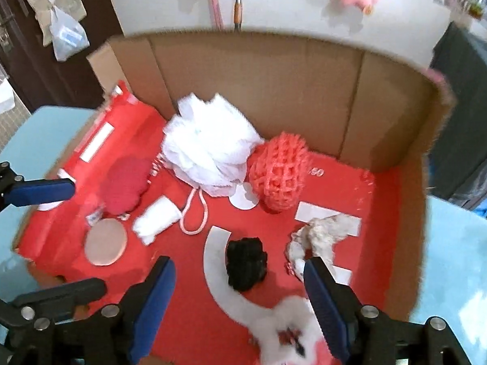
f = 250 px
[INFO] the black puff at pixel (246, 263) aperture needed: 33 mm
